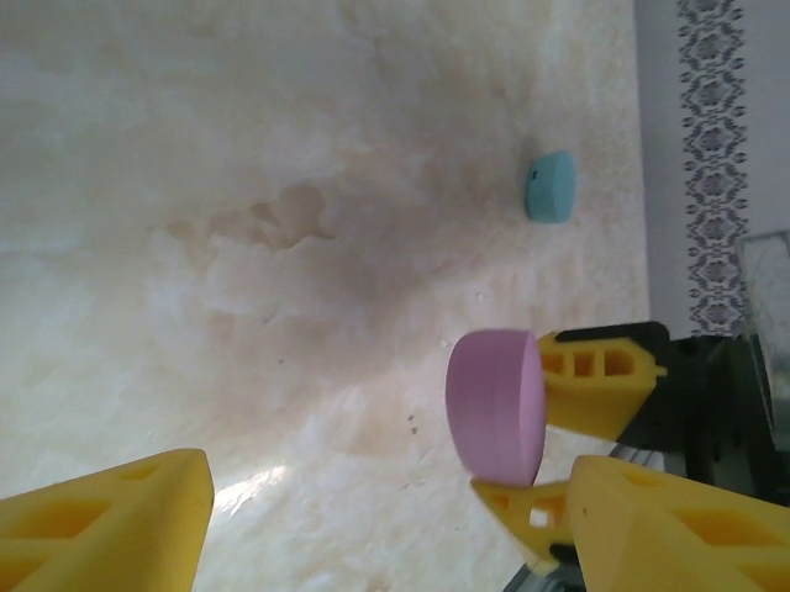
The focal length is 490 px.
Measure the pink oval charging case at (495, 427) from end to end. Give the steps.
Actual span ≈ 4.9 cm
Edge pixels: (495, 329), (495, 481)
Span in the image = 481 - 329 = 152 px
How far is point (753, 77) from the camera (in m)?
0.608
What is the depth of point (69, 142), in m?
0.149
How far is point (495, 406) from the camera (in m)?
0.141
